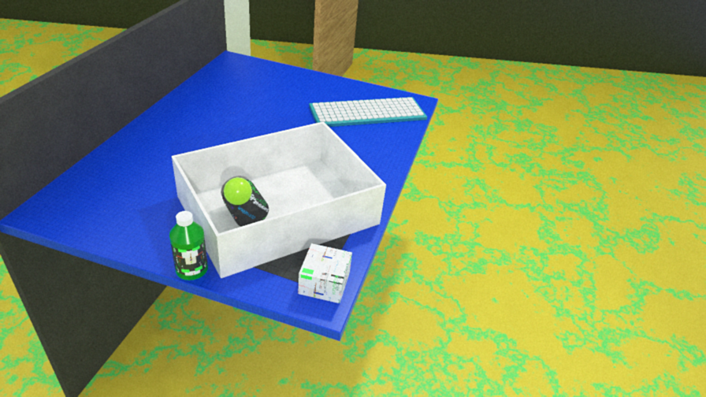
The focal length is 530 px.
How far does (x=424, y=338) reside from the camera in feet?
6.346

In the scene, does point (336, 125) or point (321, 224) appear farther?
point (336, 125)

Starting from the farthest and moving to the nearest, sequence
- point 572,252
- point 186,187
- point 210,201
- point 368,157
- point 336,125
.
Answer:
point 572,252 > point 336,125 > point 368,157 > point 210,201 > point 186,187

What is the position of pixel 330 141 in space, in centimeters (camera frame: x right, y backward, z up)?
(-5.9, -139.3, 15.0)

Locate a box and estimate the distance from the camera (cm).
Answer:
(325, 273), 106.5 cm

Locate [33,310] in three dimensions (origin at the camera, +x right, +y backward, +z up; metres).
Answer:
(-0.819, -1.363, -0.288)

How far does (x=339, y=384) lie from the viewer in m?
1.758

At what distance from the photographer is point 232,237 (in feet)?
3.485

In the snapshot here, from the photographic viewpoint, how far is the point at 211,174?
4.309ft

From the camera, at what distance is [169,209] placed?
1.265 meters

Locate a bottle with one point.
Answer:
(188,247)

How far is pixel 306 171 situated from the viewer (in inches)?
56.28

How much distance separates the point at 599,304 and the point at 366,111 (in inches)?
49.87

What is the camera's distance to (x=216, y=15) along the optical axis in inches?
72.81

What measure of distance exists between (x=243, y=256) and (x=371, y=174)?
13.93 inches

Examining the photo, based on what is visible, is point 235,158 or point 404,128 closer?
point 235,158

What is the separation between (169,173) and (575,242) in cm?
184.3

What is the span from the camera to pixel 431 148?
9.622ft

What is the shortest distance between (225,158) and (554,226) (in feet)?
5.739

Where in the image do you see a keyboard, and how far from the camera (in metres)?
(367, 112), 1.682 metres
